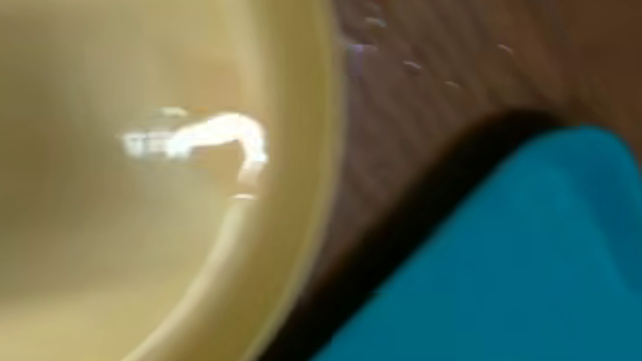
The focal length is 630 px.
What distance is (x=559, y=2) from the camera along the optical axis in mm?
239

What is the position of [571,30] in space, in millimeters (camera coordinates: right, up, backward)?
(87, 53, -245)

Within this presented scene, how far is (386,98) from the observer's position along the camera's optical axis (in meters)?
0.21

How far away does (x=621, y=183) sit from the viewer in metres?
0.26

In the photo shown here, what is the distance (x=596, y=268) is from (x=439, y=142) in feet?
0.36

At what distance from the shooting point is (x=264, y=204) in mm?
186

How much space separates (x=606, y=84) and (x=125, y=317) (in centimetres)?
20.0

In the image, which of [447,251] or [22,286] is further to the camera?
[447,251]

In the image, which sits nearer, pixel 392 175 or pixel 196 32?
pixel 196 32

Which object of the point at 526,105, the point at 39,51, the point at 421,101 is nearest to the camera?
the point at 39,51

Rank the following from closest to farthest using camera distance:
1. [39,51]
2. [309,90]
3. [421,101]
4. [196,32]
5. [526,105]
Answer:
[39,51], [196,32], [309,90], [421,101], [526,105]

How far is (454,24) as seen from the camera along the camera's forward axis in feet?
0.71

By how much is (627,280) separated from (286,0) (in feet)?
0.69

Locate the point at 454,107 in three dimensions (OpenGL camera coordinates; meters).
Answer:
(0.044, 0.024, -0.227)

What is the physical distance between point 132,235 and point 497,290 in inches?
6.02

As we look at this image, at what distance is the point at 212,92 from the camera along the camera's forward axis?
0.570 feet

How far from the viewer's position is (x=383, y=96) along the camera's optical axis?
0.21 m

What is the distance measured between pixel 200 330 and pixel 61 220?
0.05m

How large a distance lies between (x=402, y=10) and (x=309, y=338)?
4.41 inches

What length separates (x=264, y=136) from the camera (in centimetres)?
18.6

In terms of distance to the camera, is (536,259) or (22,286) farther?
(536,259)

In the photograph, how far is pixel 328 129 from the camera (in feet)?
0.64

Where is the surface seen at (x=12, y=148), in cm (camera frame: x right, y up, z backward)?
(-7.8, 0.8, -15.0)
